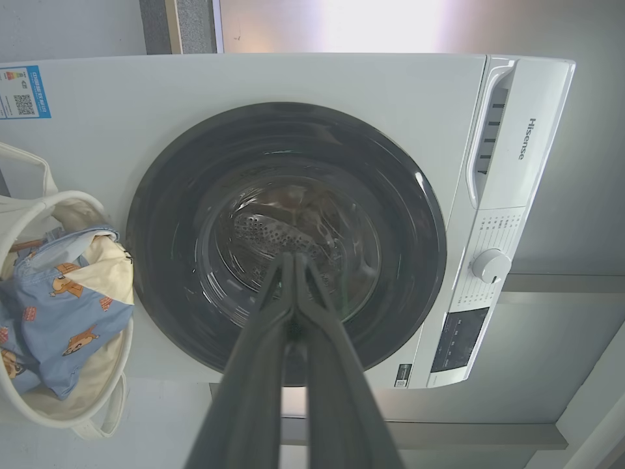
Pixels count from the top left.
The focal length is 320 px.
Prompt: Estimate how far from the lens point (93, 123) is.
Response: Roughly 16.9 in.

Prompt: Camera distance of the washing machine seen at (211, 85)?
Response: The camera is 16.3 in from the washing machine seen at (211, 85).

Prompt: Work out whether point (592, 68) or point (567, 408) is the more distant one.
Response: Point (567, 408), I'd say.

